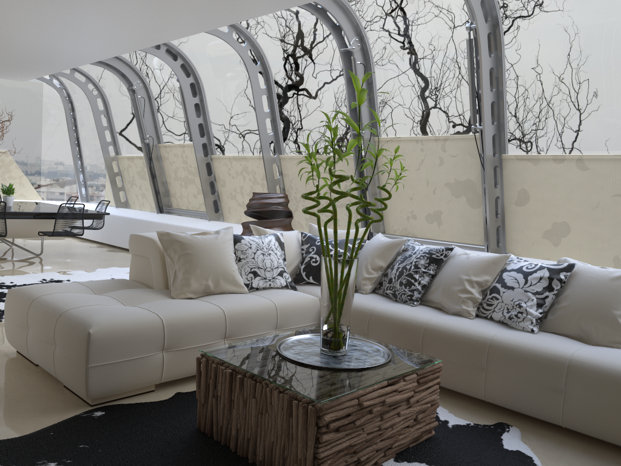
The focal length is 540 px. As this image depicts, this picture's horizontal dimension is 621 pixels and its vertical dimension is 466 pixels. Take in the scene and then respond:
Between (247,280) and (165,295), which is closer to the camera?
(165,295)

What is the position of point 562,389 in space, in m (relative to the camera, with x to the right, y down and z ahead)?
(1.39, 0.86, 2.97)

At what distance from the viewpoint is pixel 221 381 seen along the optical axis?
104 inches

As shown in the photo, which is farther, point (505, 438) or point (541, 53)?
point (541, 53)

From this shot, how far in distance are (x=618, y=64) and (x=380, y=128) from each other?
2404 mm

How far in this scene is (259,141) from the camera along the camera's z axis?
293 inches

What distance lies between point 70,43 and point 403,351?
229 inches

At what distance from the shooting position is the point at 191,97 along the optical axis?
26.0 feet

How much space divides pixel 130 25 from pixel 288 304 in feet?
11.9

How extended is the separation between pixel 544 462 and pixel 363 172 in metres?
3.90

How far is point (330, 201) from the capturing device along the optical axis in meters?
2.93

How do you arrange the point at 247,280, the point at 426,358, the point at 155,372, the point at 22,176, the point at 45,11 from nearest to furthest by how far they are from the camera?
the point at 426,358 < the point at 155,372 < the point at 247,280 < the point at 45,11 < the point at 22,176

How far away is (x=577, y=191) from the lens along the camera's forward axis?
466 cm

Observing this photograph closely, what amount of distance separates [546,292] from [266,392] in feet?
6.63

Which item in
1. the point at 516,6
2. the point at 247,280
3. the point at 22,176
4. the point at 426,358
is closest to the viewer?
the point at 426,358

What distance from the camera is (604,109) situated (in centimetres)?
438

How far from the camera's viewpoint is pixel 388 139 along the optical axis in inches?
230

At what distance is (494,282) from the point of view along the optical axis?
3.71m

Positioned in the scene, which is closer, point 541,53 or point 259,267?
point 259,267

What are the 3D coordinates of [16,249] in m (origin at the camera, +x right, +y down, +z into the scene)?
(-4.98, 0.27, 9.11)

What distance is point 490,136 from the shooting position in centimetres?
490

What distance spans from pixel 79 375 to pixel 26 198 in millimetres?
9790

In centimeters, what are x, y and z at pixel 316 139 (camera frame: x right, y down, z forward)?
(7, -117, 670)
